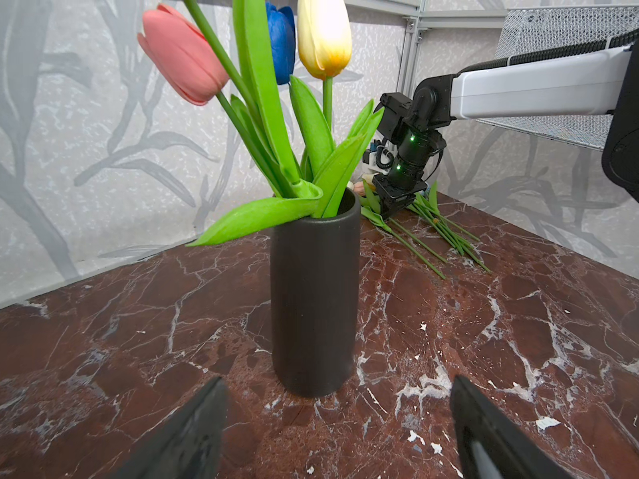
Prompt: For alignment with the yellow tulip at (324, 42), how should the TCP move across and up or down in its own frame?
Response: The gripper should go 0.6cm left and 11.4cm up.

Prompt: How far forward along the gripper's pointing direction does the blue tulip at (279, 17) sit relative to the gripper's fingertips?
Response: Estimated 15.4cm.

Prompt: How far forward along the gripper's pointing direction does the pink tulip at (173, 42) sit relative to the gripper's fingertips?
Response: Estimated 11.6cm.

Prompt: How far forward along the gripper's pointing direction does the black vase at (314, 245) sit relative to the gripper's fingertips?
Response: Estimated 11.6cm.

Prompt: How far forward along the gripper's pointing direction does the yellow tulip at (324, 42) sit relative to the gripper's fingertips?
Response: Estimated 13.2cm.

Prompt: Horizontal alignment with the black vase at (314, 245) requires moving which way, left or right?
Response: I'd say left.

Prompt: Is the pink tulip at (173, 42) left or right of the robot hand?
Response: Easy: left.

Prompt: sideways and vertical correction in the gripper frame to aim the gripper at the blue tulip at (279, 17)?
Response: Move 3.5cm left and 13.0cm up.

